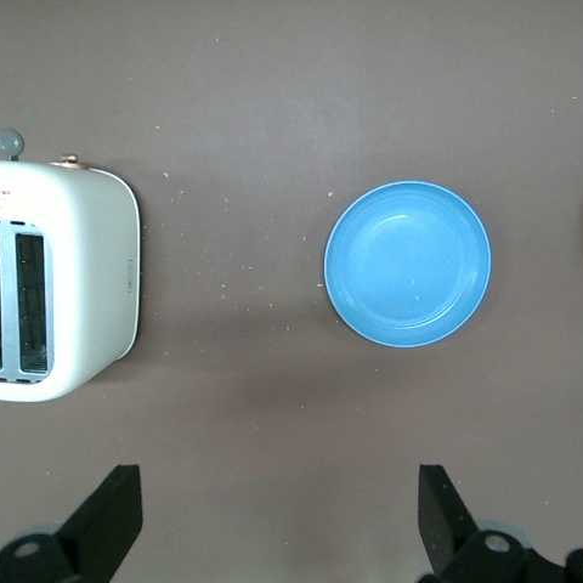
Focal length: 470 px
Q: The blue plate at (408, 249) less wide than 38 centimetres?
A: Yes.
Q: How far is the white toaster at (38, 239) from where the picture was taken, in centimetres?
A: 44.3
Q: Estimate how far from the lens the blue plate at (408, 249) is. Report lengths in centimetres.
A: 57.2
